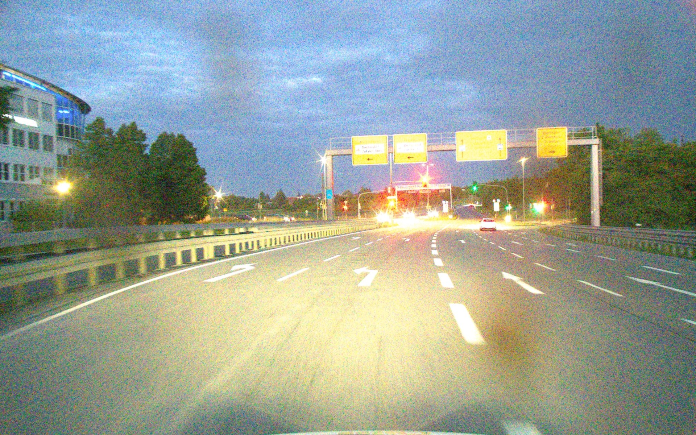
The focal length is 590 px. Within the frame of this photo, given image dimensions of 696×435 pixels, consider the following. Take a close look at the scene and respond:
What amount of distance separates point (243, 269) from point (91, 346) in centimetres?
979

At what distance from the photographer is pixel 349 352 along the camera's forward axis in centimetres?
668

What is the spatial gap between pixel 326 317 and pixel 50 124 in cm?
7226

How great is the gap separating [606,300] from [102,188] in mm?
51395

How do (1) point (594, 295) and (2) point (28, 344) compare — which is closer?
(2) point (28, 344)

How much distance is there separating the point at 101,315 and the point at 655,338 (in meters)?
8.22

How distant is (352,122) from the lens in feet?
160

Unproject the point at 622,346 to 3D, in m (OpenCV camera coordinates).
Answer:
(3.44, 1.61, 7.48)

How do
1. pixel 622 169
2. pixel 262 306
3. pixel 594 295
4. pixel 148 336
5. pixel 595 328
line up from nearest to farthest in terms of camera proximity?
pixel 148 336 → pixel 595 328 → pixel 262 306 → pixel 594 295 → pixel 622 169

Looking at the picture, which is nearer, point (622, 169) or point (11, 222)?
point (622, 169)

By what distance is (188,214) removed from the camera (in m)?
74.0

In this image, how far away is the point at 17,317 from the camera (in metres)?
9.04

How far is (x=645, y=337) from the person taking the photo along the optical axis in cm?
804

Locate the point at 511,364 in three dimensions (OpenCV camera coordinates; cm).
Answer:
(174, 157, 644)

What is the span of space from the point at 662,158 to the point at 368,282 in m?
46.6

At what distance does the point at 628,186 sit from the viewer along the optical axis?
46.5 meters

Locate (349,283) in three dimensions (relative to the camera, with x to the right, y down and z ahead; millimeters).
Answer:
(-97, 1552, 13726)

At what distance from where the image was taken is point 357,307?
1000cm

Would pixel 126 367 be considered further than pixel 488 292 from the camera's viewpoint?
No

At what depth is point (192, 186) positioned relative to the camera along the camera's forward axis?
73.3 metres

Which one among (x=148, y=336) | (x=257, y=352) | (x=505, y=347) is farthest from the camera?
(x=148, y=336)

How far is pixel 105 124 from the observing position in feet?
187

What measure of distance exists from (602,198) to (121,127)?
5410cm
